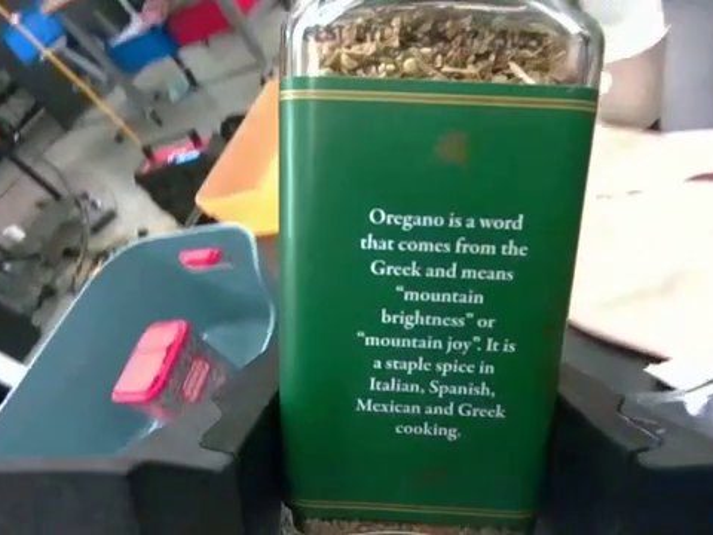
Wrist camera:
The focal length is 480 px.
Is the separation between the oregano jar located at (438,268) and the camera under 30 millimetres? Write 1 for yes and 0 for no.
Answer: 0
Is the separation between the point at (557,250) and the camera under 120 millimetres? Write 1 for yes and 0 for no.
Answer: 1
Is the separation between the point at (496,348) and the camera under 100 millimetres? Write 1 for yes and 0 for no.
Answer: 1
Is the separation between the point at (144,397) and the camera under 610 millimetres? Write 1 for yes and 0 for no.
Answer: 1
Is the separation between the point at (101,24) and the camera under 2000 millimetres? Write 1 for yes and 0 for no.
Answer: 0
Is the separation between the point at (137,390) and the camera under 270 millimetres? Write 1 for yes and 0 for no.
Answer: 0
